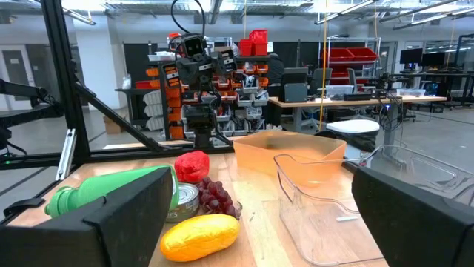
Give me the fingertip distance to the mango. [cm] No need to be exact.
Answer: 25
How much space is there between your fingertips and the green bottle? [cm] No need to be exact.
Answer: 35
